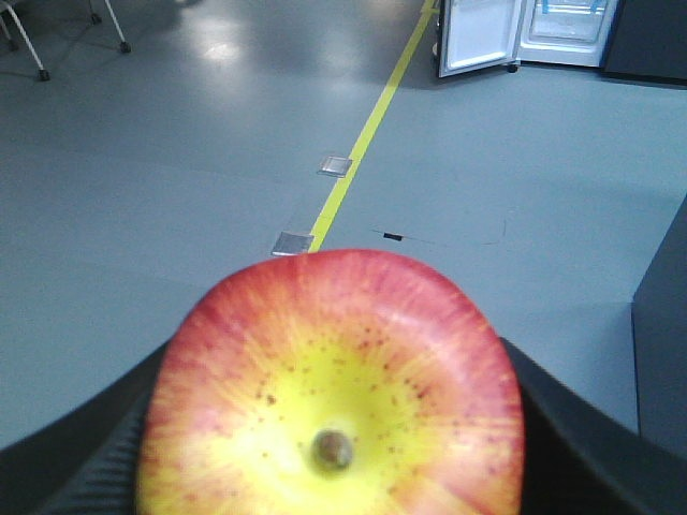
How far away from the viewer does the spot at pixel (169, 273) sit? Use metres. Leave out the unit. 1.73
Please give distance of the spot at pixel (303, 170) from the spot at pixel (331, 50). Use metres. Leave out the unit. 1.00
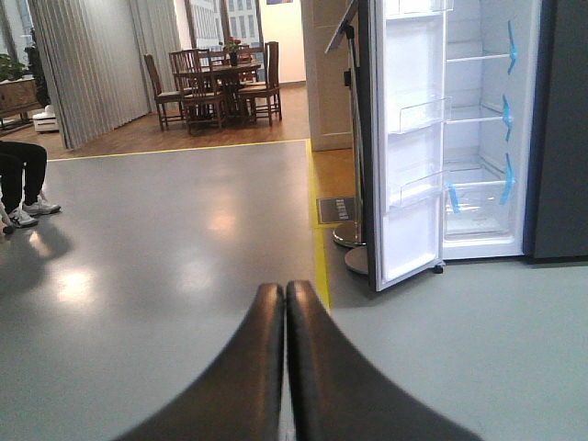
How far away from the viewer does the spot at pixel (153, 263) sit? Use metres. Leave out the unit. 2.34
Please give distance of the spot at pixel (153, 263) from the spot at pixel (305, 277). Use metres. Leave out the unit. 0.83
